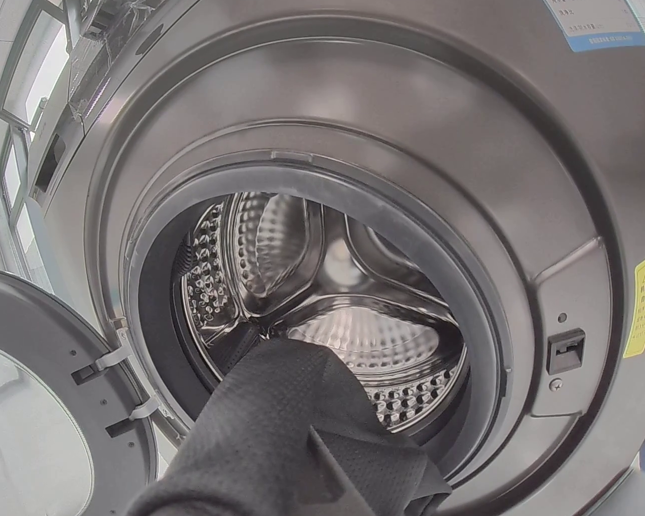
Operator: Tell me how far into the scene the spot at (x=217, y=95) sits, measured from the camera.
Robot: It's 5.0 inches away.
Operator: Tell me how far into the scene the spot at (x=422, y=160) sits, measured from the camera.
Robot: It's 4.5 inches away.
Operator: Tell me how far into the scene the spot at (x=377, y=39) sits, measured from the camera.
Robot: It's 3.8 inches away.
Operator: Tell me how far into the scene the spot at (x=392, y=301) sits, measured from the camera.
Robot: It's 17.1 inches away.
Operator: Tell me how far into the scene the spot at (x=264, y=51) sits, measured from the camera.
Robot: It's 4.4 inches away.
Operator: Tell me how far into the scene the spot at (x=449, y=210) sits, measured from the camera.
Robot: It's 4.6 inches away.
